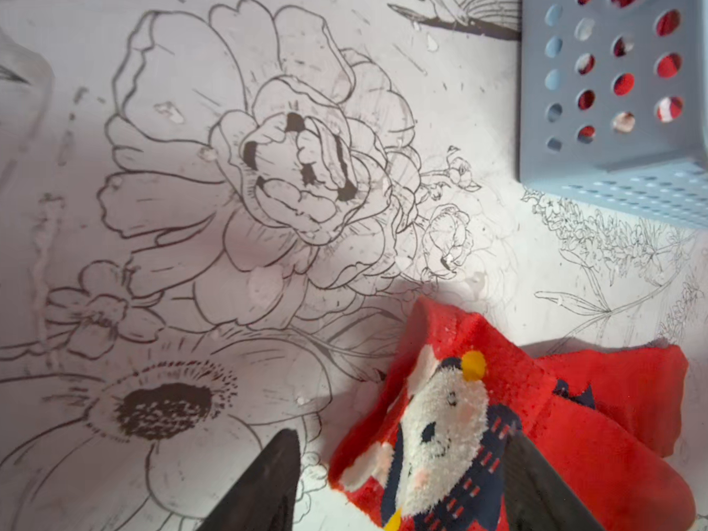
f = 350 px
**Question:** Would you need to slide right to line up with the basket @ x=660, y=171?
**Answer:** yes

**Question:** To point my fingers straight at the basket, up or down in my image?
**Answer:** up

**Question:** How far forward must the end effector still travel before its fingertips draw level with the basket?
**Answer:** 6.9 cm

